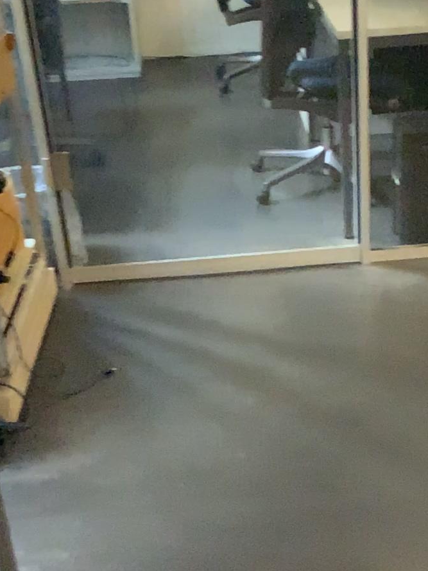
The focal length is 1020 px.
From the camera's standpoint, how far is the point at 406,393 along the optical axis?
2681mm

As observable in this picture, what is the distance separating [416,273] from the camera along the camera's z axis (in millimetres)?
3345

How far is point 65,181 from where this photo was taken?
13.1 ft

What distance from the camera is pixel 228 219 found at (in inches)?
154

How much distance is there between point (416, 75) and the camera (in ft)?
13.6

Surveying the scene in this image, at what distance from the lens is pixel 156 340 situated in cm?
307

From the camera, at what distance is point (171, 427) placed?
264cm

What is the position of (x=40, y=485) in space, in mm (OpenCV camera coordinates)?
(-407, 472, 2450)

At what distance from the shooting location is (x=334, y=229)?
3713 millimetres

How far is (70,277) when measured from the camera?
135 inches
